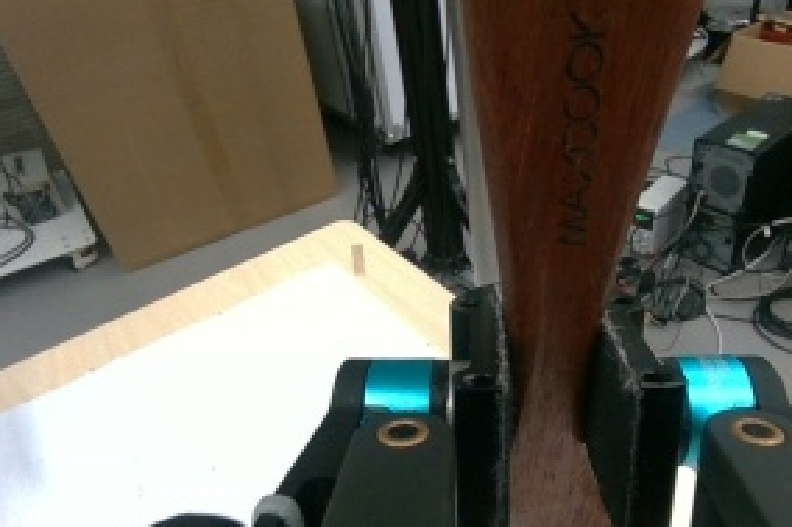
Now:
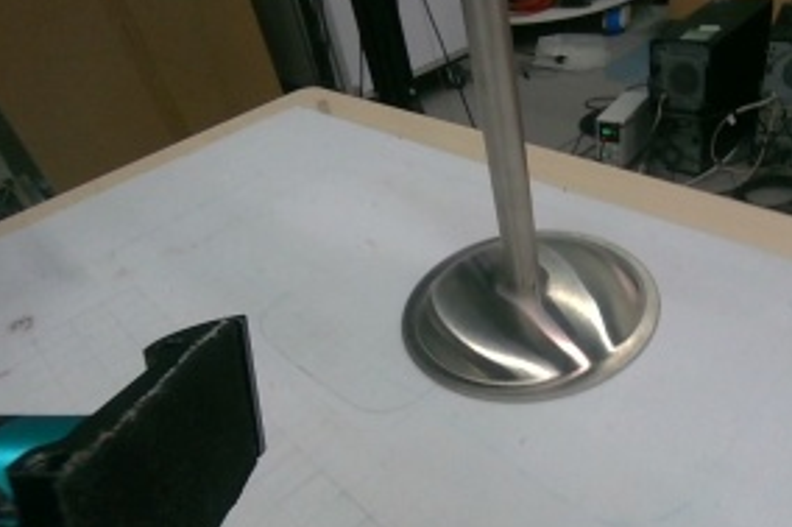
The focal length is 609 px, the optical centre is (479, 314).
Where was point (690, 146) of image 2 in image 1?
[721, 245]
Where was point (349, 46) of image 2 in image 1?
[394, 94]
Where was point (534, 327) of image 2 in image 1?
out of view
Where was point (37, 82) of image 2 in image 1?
[84, 104]
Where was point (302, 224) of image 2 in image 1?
hidden
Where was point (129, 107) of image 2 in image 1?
[170, 133]
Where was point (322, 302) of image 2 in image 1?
out of view
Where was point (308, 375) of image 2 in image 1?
out of view
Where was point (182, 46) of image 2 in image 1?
[229, 78]
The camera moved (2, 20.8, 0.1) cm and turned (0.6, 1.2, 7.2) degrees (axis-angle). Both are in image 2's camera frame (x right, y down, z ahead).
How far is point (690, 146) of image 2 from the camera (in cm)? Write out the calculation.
In image 1: (721, 245)
Lens distortion: small
Corrected for the turn = (721, 245) rotated by (-0.6, -1.2, -7.2) degrees = (696, 223)
Disparity in y = 223 − 146 = 77 px
Pixels from centre = 223 − 314 = -91 px
Depth = (focal length × move down − pixels from centre × move ahead) ÷ disparity = (609 × 20.8 − (-91) × 0.1) ÷ 77 = (12667.2 − (-9.1)) ÷ 77 = 12676.3 ÷ 77 = 164.6 cm
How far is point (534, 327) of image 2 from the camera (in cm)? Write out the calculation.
In image 1: out of view, so can't triangulate
Estimated depth ≈ 32.3 cm
